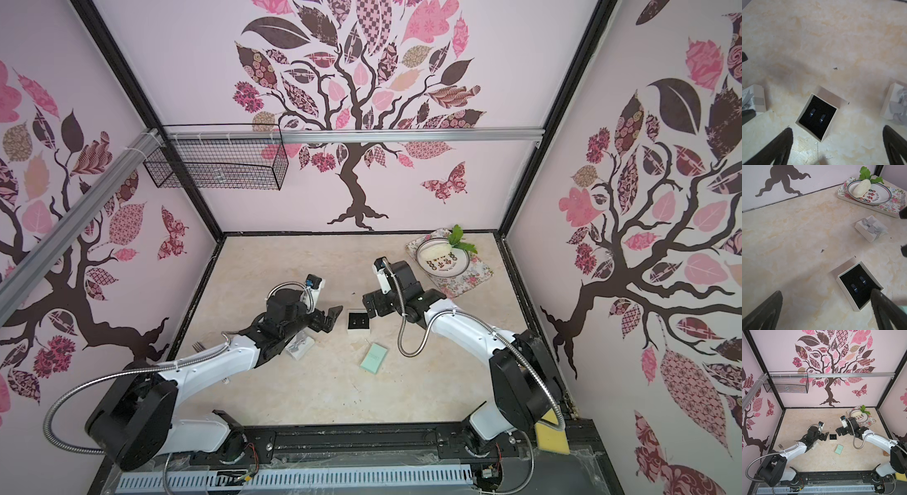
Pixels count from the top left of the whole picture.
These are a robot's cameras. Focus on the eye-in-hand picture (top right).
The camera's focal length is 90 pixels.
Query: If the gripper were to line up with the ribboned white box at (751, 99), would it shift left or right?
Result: That's left.
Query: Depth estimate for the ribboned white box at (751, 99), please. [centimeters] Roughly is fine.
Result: The depth is 23 centimeters.
